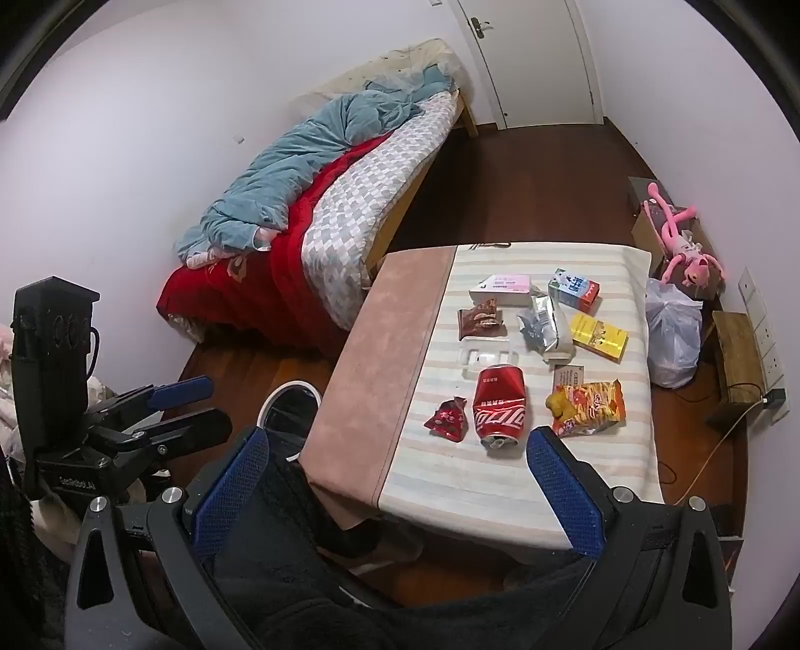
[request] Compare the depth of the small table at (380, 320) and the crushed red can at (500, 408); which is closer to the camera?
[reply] Closer: the crushed red can
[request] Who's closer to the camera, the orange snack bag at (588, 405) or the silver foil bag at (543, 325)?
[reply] Closer: the orange snack bag
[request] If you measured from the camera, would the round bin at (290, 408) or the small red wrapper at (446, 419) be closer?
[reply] The small red wrapper, by the look of it.
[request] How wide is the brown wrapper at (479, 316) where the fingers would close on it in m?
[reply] 0.070 metres
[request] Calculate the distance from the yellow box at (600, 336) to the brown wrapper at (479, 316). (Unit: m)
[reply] Estimated: 0.213 metres.
